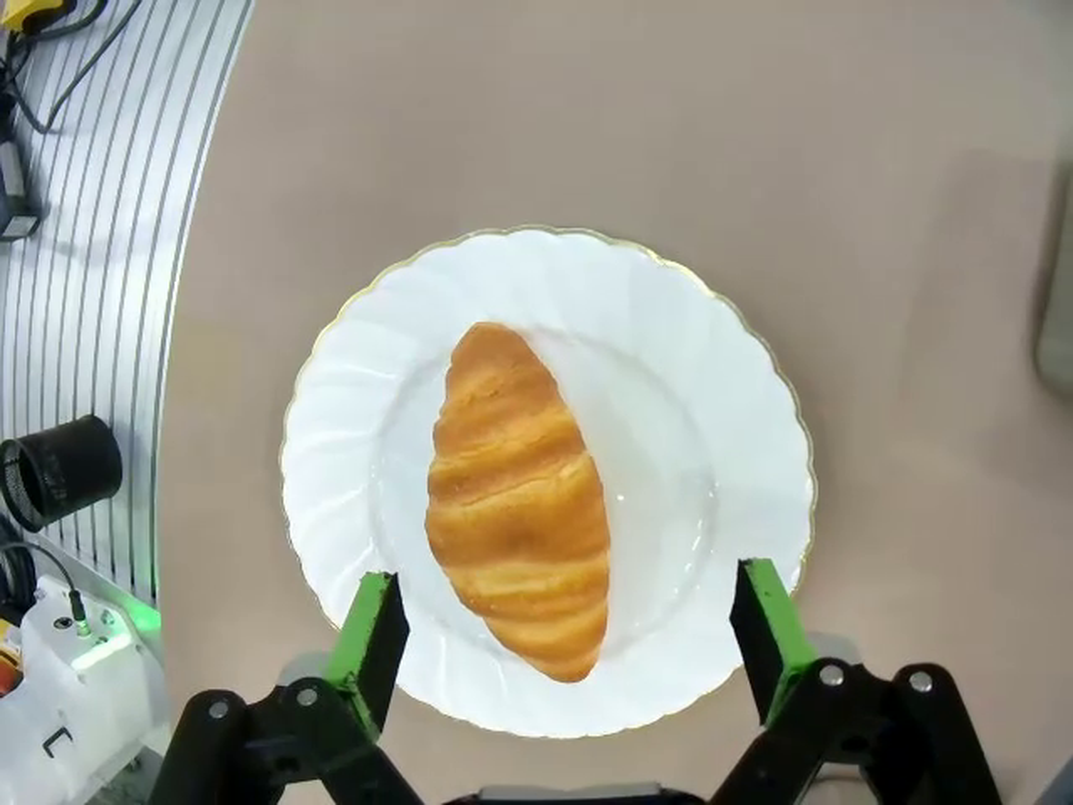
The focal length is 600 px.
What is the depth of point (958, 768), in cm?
6.4
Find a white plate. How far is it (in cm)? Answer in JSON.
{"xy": [683, 403], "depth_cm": 22.5}
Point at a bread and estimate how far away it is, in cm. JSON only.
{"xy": [515, 520], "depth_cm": 20.1}
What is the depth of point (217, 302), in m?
0.26
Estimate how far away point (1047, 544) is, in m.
0.21
